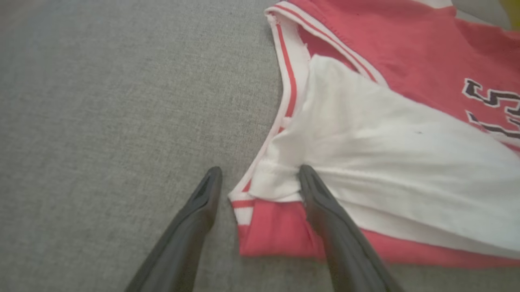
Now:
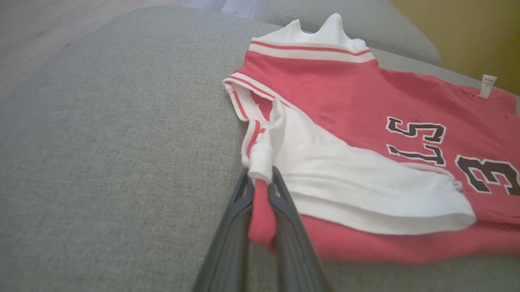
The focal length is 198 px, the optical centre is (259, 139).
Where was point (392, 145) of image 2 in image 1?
[472, 112]
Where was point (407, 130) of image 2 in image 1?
[487, 98]
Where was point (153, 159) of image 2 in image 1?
[177, 101]
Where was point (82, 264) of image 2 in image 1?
[91, 217]
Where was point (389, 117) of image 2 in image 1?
[467, 79]
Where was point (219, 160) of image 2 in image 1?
[258, 110]
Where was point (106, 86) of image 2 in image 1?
[123, 12]
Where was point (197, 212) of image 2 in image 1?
[230, 169]
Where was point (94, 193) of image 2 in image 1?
[106, 135]
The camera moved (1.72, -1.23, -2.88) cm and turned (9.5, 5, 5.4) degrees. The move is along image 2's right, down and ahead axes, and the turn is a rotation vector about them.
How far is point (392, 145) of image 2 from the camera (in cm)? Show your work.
In image 1: (472, 112)
Lens distortion: too large to triangulate
Estimated depth ≈ 17.1 cm
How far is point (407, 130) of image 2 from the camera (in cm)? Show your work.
In image 1: (487, 98)
Lens distortion: too large to triangulate
Estimated depth ≈ 18.8 cm
